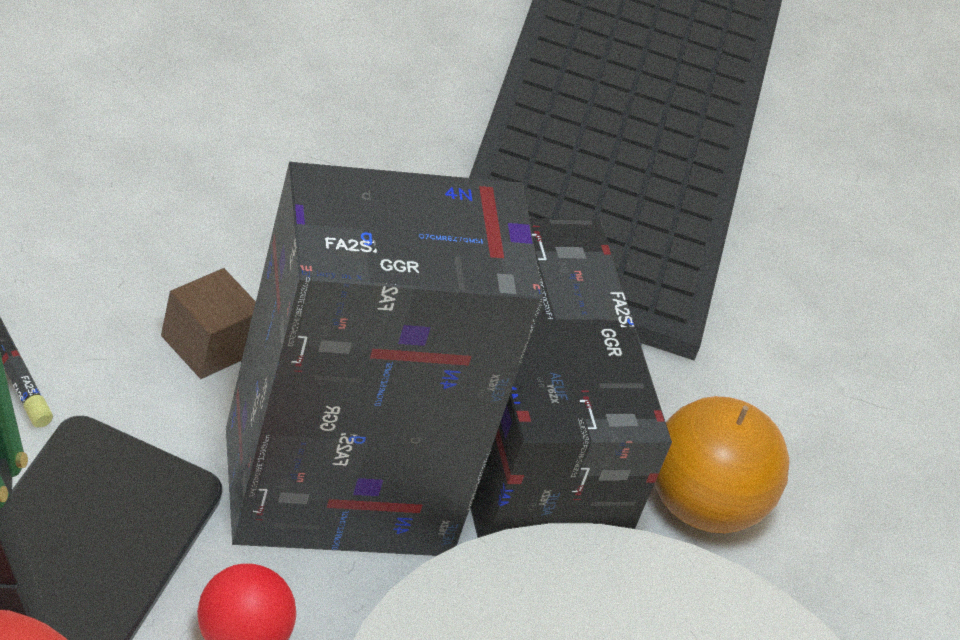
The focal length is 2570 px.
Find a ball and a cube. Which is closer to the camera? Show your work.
Ball: pixel (246, 605), depth ≈ 101.7 cm
Cube: pixel (208, 322), depth ≈ 112.8 cm
Comparison: 101.7 < 112.8
Closer to the camera: ball
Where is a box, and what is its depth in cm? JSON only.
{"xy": [378, 359], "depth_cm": 100.9}
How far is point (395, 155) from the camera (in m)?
1.277
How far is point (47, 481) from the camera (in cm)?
107.5
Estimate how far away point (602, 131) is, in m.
1.300
